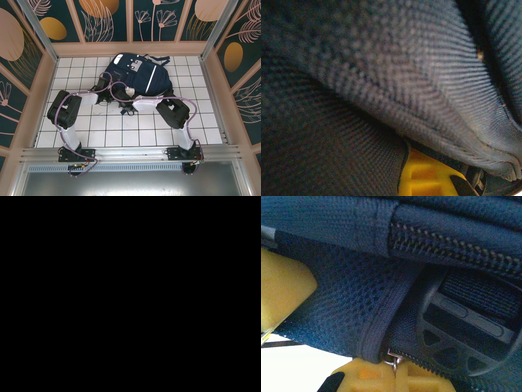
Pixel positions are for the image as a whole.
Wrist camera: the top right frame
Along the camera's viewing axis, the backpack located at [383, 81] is 4.6cm out.
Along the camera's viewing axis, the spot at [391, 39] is 4.4cm out.
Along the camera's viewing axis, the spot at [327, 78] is 4.2cm out.
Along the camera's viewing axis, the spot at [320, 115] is 4.3cm out.
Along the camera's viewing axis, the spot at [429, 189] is 5.8cm out.
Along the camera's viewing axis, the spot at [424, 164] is 7.2cm out.
